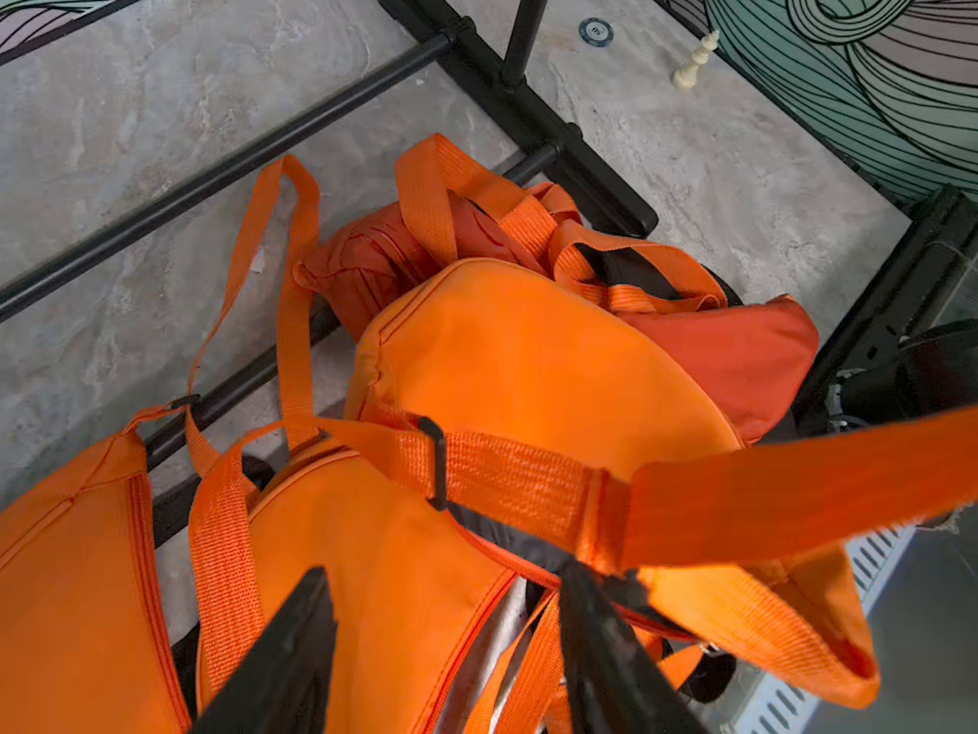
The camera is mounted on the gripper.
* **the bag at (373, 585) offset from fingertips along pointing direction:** 123 millimeters
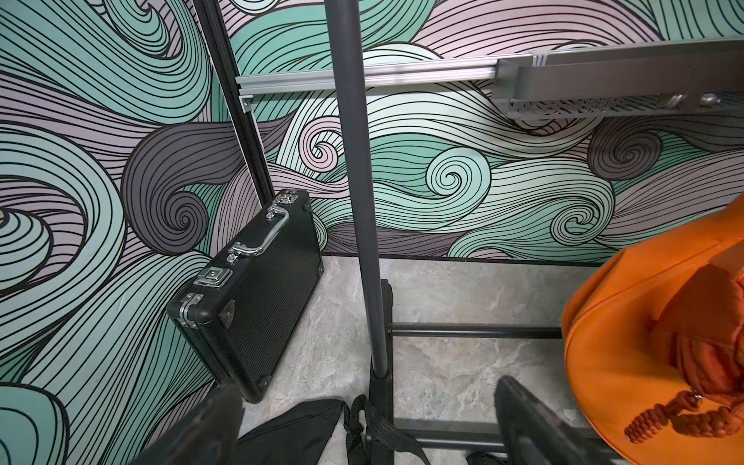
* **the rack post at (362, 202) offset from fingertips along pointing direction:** 161 millimeters
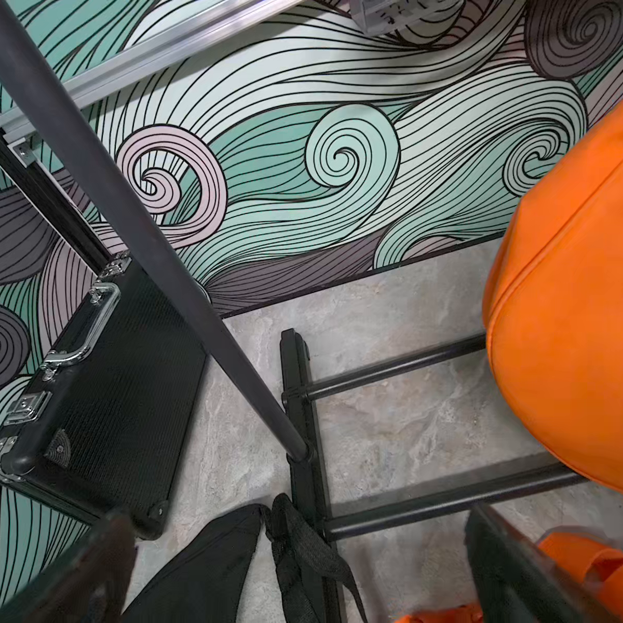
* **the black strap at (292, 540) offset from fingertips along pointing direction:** 156 millimeters
